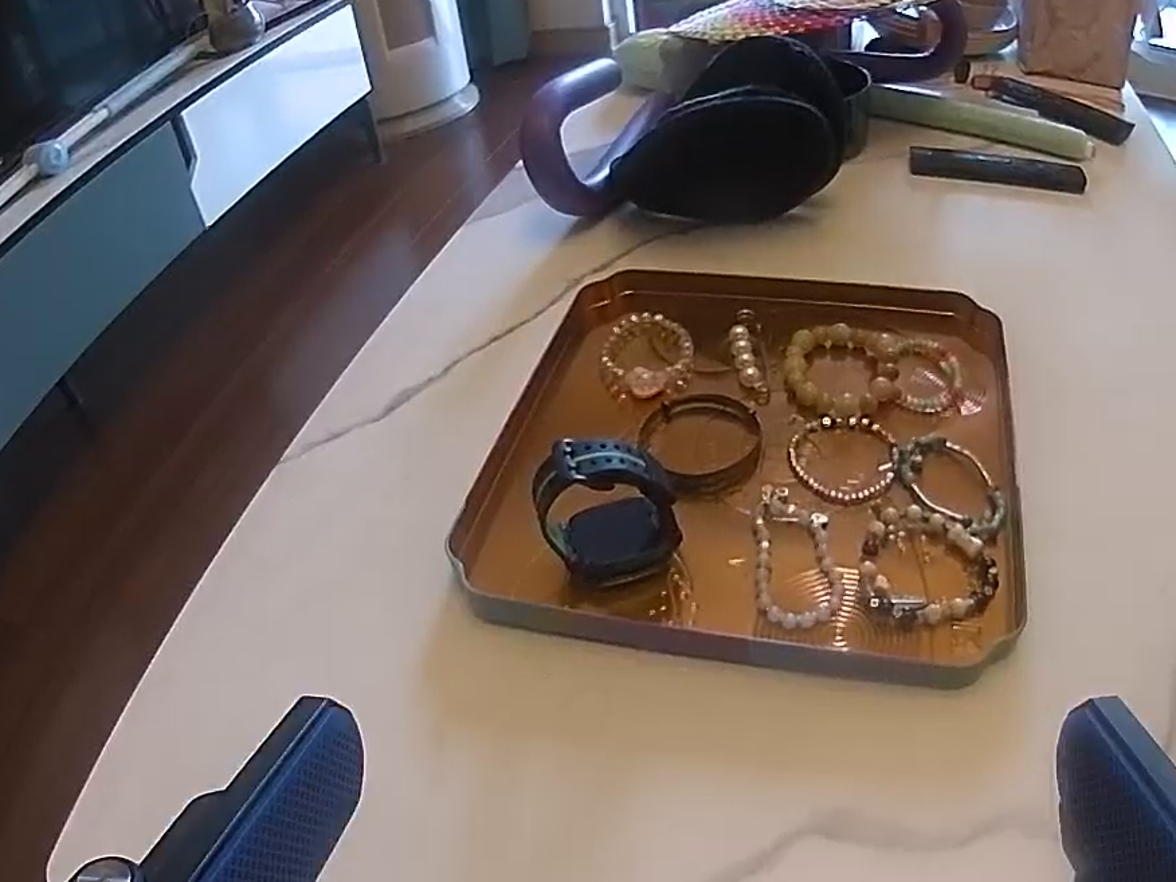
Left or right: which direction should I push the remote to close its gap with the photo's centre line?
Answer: left
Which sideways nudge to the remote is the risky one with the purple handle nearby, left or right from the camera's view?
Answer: left
